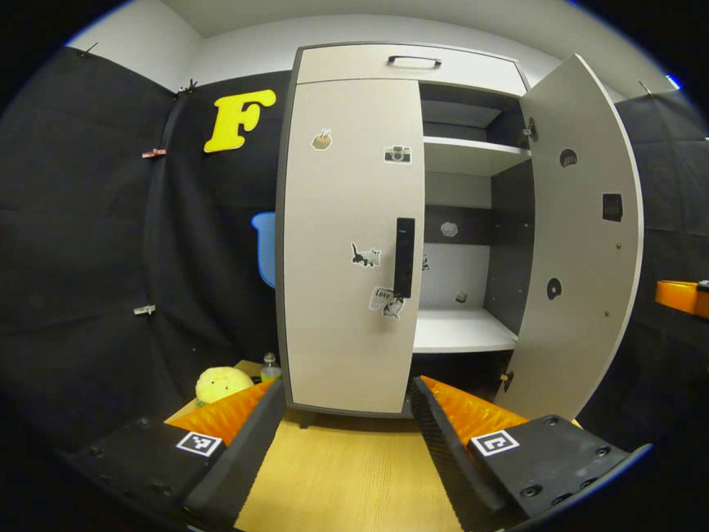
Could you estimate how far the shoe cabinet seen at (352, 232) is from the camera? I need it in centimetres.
approximately 44.9 cm

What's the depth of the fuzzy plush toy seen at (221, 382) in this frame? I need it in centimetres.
approximately 63.3 cm

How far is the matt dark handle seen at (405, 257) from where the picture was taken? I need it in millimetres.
approximately 412 mm

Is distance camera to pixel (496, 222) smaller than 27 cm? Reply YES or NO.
NO

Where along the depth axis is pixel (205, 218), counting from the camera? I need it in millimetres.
approximately 847 mm

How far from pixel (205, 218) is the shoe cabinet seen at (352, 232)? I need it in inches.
approximately 27.2 in

